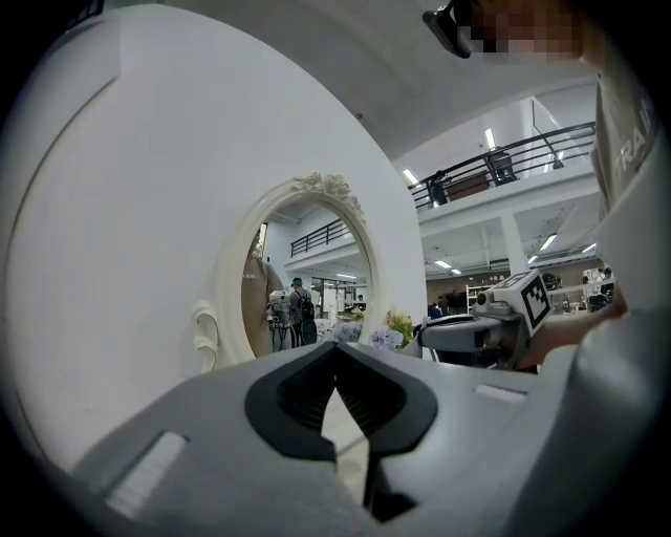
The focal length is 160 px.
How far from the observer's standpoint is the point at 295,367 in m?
0.072

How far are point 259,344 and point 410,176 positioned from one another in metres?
5.915

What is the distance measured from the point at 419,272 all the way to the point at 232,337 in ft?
3.531

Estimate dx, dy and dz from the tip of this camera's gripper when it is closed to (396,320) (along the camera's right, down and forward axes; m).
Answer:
(0.211, 0.144, 0.419)

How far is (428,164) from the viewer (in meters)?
3.992

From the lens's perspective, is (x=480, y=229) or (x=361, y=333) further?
(x=480, y=229)

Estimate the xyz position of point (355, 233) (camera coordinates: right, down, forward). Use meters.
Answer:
(0.079, -0.126, 0.604)

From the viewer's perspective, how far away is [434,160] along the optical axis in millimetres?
3820

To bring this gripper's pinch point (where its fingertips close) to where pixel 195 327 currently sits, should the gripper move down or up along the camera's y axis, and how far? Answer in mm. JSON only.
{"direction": "down", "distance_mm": 63}

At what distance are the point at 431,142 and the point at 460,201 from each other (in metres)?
2.488

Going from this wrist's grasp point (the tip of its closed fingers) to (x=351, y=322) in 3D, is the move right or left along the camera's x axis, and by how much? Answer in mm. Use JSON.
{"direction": "right", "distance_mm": 52}

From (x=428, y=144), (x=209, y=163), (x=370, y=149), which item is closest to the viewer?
(x=209, y=163)

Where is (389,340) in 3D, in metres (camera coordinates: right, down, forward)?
(0.163, 0.227, 0.440)

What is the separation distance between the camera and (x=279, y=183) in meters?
0.387

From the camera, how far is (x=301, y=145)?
1.539 feet

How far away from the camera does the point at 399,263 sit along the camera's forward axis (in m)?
0.770

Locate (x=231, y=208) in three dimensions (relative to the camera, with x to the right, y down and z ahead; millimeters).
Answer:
(-236, -130, 308)

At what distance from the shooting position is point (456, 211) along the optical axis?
244.0cm

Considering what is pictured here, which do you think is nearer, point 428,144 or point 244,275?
point 244,275

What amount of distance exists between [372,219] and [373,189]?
19.9cm

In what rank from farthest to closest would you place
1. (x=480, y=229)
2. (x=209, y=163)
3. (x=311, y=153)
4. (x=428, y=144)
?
(x=428, y=144) > (x=480, y=229) > (x=311, y=153) > (x=209, y=163)

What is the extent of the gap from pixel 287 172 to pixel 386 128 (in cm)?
469.5

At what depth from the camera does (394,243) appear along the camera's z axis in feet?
2.524

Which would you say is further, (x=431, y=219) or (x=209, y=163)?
(x=431, y=219)

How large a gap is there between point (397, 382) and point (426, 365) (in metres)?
0.021

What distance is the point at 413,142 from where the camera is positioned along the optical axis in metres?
3.459

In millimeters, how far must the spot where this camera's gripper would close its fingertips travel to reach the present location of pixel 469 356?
173
